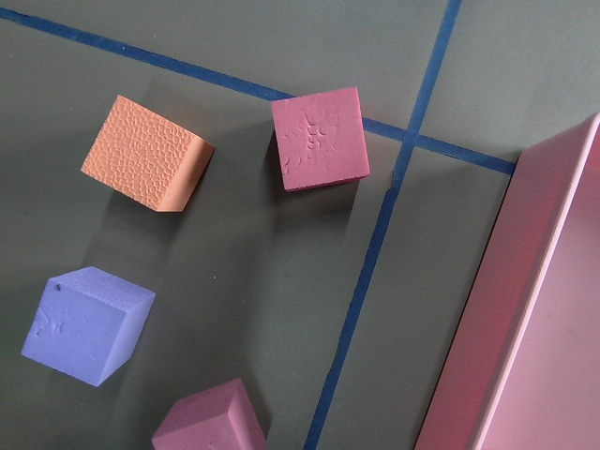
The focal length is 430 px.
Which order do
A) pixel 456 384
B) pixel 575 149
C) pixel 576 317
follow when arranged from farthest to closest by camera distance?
pixel 576 317, pixel 456 384, pixel 575 149

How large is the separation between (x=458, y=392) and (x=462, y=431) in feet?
0.108

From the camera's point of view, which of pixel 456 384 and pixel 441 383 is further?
pixel 441 383

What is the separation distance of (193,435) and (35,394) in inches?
6.29

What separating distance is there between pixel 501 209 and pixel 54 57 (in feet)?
1.243

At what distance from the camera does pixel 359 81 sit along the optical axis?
1.127 ft

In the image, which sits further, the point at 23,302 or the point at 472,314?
the point at 23,302

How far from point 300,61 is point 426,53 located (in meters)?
0.099

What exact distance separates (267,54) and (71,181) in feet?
0.621

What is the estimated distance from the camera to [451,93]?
13.49 inches

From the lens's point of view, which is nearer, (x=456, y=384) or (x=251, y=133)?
(x=456, y=384)

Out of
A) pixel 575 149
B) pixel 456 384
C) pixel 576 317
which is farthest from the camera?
pixel 576 317

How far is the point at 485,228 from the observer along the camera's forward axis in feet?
1.137

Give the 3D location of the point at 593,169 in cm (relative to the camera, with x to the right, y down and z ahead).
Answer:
(22.9, -4.2, 33.6)

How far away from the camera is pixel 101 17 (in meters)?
0.347

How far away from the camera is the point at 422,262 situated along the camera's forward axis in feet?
1.143

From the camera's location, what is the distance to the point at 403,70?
0.343 m

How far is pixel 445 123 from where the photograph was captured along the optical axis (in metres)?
0.344

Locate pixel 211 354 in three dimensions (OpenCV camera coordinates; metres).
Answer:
(-0.073, 0.108, 0.355)

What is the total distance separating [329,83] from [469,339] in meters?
0.223

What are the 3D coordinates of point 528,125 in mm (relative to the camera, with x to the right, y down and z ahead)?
(181, -78, 343)

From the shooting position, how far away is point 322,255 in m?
0.349

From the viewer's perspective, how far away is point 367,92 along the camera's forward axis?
1.128ft
